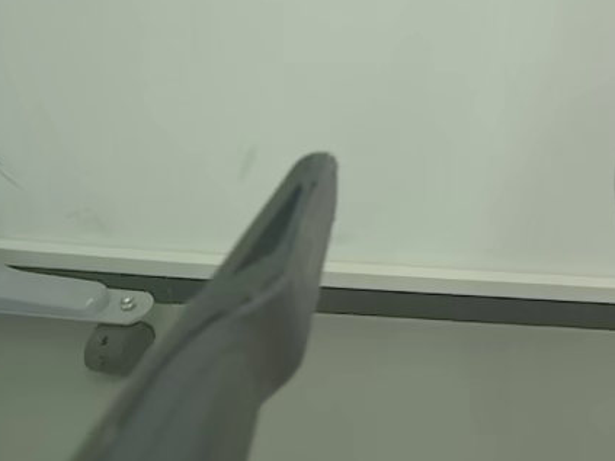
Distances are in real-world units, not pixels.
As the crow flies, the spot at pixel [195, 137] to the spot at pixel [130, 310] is 7 inches.
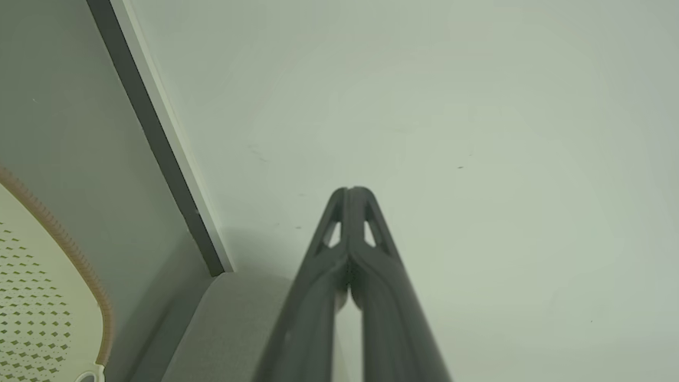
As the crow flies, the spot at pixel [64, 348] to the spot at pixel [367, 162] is 20 inches.
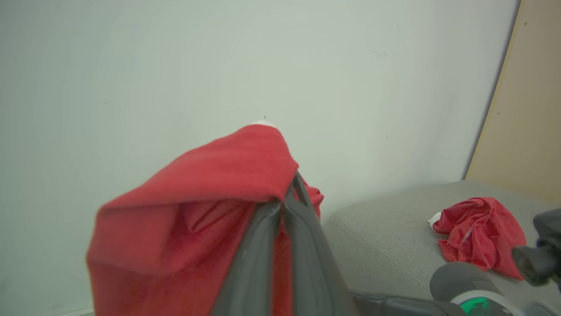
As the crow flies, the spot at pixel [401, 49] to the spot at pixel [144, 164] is 36 inches.
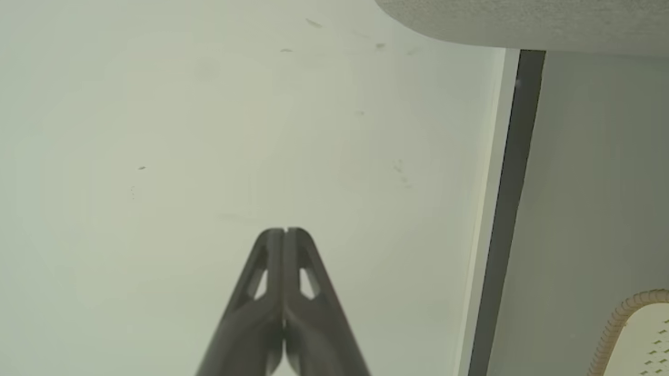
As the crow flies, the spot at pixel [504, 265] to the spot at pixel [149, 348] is 25 inches.
